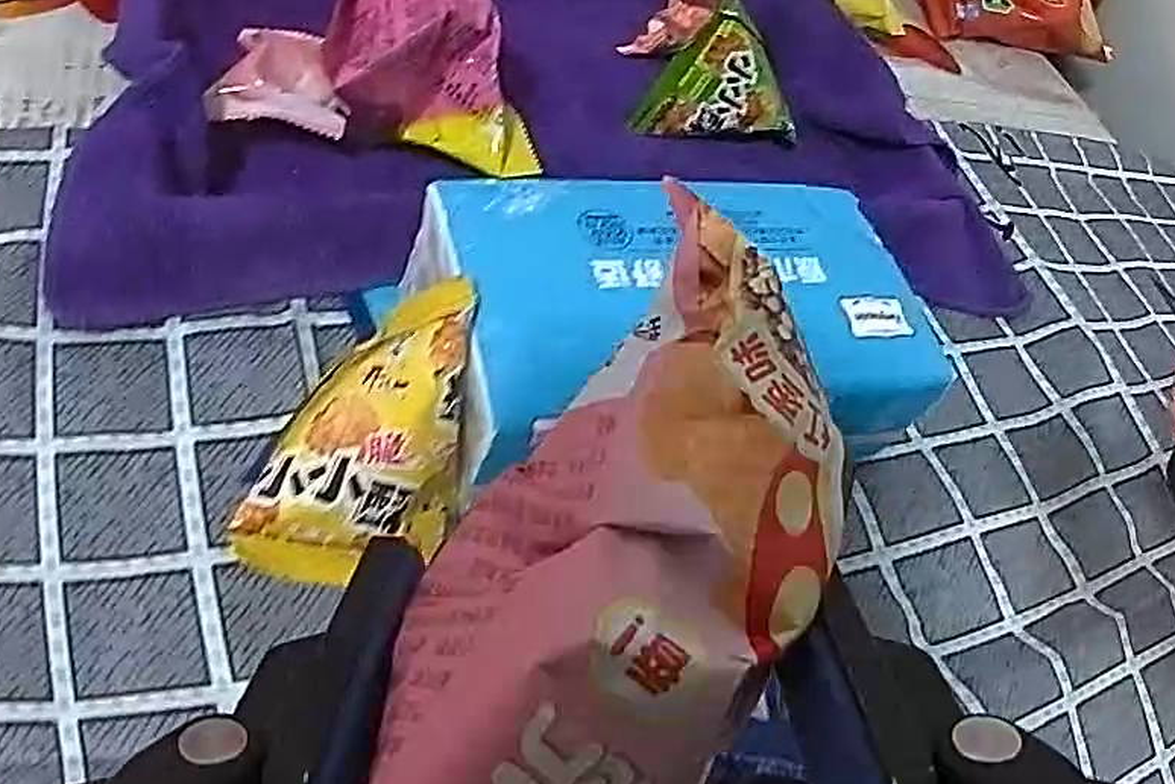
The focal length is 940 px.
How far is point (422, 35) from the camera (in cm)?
30.2
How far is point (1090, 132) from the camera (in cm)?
58.8
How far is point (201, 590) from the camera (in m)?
0.226
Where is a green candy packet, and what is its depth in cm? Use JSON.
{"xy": [717, 88], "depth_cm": 38.6}
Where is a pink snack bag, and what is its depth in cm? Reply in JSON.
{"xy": [615, 596], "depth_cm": 8.6}
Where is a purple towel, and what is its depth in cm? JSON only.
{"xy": [176, 211], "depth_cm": 25.6}
